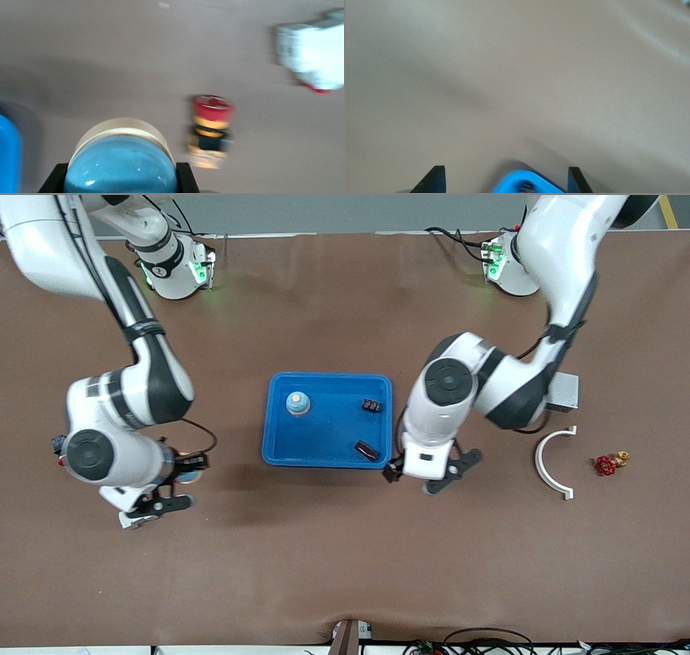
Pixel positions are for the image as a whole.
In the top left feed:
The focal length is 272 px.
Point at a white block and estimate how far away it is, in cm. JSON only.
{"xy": [321, 55], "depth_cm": 25.8}
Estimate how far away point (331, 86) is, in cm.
26.8
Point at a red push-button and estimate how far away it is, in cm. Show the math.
Pixel: (212, 131)
Opposite edges: (205, 167), (214, 96)
Apparent size = sqrt((214 - 205)^2 + (167 - 96)^2) = 72 px
Physical size: about 8.2 cm
Distance = focal length * physical size / apparent size = 272 * 8.2 / 72 = 31.0 cm
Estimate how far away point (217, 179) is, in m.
0.34
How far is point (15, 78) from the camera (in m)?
0.31
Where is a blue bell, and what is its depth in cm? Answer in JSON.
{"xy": [121, 187], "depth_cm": 11.9}
